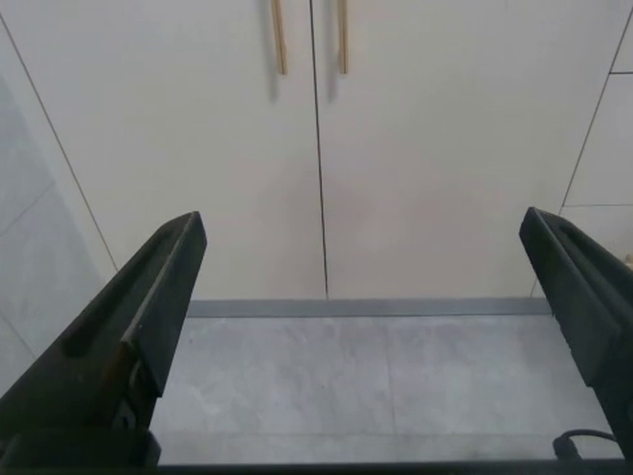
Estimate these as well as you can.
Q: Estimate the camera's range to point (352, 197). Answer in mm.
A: 728 mm from the camera.
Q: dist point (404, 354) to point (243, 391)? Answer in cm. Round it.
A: I'd say 34 cm.
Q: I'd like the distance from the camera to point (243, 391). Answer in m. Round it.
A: Its depth is about 0.84 m.
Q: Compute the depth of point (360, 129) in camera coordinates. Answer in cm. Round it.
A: 65 cm, roughly.
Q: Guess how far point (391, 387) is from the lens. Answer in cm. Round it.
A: I'd say 84 cm.
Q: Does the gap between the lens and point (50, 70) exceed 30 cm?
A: Yes.
